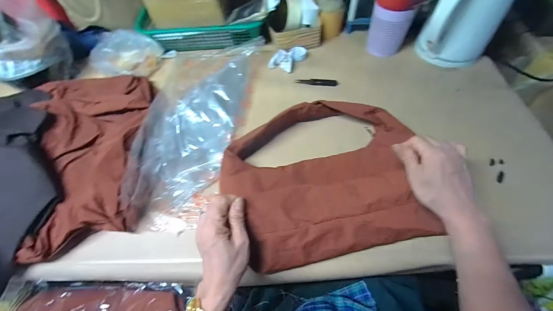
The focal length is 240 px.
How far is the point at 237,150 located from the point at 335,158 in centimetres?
18.6

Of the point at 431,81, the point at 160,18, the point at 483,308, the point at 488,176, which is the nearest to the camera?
the point at 483,308

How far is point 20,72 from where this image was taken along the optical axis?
56.9 cm

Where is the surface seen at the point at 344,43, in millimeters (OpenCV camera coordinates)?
(201, -331, 705)

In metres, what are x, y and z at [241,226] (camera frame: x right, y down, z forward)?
(-0.047, 0.096, 0.321)

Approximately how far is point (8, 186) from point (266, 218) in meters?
0.480

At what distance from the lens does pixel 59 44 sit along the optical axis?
2.029 feet

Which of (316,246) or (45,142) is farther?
(45,142)

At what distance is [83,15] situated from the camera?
65.1cm

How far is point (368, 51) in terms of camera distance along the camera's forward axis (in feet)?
2.258

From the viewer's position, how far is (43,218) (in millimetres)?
407

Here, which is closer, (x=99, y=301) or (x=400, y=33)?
(x=99, y=301)

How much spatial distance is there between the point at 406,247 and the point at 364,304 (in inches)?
5.41

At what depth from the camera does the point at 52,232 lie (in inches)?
15.98

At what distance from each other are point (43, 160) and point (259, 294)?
51.2 cm

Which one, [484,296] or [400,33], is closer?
[484,296]

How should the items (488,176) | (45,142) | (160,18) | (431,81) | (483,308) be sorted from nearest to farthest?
(483,308), (488,176), (45,142), (431,81), (160,18)

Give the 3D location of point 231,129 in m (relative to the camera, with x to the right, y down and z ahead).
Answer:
(-0.101, -0.058, 0.535)

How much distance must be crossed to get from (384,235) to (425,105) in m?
0.352

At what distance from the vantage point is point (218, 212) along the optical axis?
316 millimetres

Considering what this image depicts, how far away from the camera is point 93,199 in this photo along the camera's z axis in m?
0.422

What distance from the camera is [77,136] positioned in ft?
1.683

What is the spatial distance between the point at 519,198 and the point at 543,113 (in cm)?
37.1
